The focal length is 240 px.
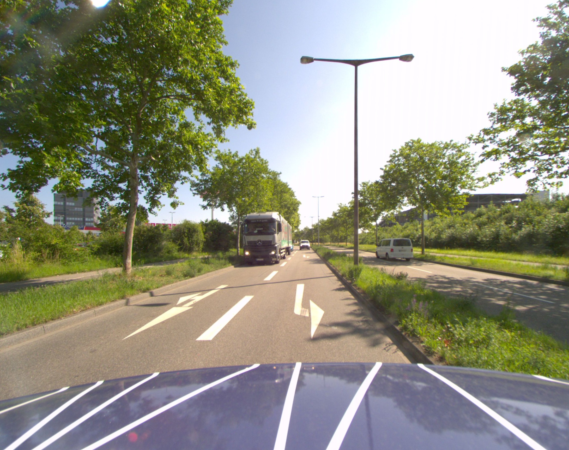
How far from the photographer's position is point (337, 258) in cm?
1624

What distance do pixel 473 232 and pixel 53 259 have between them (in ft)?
136

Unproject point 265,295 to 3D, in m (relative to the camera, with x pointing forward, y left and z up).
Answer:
(7.54, 0.60, -2.27)

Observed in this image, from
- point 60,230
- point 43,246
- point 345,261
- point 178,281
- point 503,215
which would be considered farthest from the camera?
point 503,215

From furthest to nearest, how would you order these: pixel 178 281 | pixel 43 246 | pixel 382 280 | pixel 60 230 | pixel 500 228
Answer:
pixel 500 228 > pixel 60 230 > pixel 43 246 > pixel 178 281 > pixel 382 280

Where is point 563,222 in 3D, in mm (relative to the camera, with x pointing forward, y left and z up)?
(18696, -23678, 230)

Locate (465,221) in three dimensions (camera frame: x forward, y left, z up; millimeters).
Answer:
(37764, -30092, 573)

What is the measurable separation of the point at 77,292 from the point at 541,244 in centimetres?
3252

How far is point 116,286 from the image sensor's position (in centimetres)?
794

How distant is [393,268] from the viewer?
1429cm

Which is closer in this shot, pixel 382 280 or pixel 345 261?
pixel 382 280

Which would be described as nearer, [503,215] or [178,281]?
[178,281]

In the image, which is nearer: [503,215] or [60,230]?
[60,230]

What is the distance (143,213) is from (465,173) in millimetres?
24175

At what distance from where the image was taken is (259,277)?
11528 mm

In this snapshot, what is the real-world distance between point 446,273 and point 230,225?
107 ft

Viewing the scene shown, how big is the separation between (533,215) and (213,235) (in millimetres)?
37986

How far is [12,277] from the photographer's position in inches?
440

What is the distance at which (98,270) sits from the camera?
1513cm

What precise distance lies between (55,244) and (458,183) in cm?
2973

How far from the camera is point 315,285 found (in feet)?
29.0

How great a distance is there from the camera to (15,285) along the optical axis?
35.0 feet

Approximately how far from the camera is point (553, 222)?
20631 millimetres
